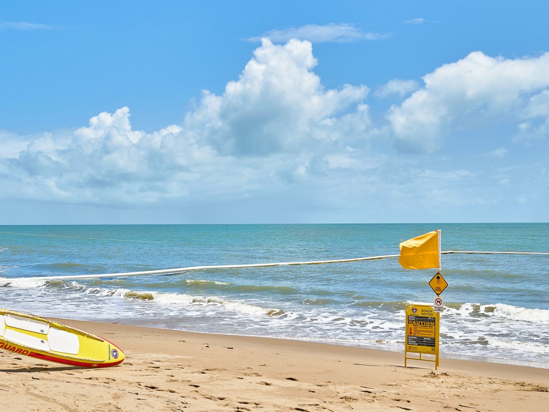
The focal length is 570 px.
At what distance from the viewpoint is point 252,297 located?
68.6 ft

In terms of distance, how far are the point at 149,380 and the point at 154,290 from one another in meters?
15.4

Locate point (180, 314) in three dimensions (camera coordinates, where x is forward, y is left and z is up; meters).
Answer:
(17.19, 2.91, -3.38)

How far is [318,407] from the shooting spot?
6826 millimetres

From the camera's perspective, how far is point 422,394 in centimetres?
814

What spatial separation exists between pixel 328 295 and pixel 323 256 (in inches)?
1009

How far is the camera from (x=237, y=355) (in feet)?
35.7

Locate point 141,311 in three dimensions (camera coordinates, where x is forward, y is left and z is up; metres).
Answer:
(17.62, 4.24, -3.39)

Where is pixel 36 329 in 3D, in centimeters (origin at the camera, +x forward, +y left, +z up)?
(886, 390, -203)

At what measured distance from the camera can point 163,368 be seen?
8.91 metres

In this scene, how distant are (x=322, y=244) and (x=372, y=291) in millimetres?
44130

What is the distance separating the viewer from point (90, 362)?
854 centimetres

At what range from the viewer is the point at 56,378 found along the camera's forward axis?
24.5 ft

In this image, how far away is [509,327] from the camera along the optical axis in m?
15.6

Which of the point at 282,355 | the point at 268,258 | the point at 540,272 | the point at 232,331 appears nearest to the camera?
the point at 282,355

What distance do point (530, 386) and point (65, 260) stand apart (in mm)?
33066

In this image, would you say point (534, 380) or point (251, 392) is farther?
point (534, 380)

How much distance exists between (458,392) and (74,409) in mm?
5429

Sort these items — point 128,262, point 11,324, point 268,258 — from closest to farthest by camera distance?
point 11,324
point 128,262
point 268,258

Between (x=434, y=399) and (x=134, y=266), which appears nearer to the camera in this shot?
(x=434, y=399)

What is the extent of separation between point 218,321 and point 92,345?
293 inches

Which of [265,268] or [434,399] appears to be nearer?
[434,399]

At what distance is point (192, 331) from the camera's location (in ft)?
47.2
